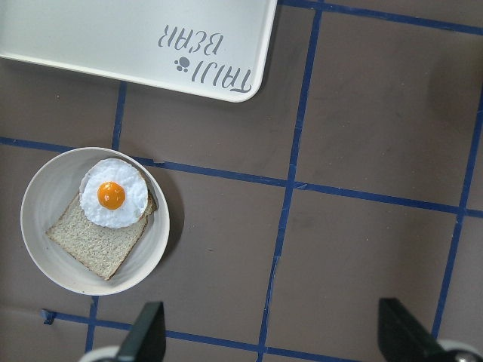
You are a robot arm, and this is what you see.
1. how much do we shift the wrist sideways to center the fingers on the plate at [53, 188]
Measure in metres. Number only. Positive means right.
-0.271
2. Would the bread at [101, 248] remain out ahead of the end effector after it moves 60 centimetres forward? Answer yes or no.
No.
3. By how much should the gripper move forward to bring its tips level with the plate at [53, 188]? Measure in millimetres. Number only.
319
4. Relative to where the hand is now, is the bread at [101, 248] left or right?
left
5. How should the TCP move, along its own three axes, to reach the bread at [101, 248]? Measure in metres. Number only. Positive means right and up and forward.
-0.205, -0.068, 0.309
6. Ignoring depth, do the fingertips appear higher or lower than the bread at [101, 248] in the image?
Lower.
